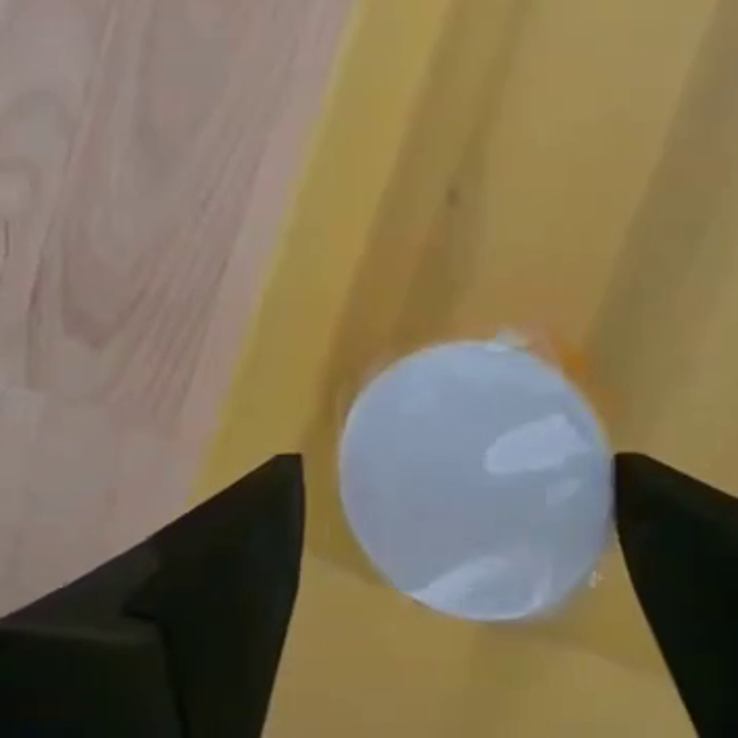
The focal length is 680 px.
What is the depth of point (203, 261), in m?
0.174
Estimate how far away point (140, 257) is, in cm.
17.4
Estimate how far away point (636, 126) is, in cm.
16.5
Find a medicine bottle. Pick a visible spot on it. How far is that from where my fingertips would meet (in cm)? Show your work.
Where the fingertips would meet: pixel (464, 487), depth ≈ 11.0 cm
Medicine bottle: pixel (474, 478), depth ≈ 9.8 cm
Forward = object depth - fingertip depth = 9.8 - 11.0 = -1.2 cm
Right of the fingertips ≈ 0.0 cm
Down from the fingertips ≈ -0.3 cm
Total distance = √(forward² + right² + down²) = √((-1.2)² + 0.0² + (-0.3)²) = 1.2 cm
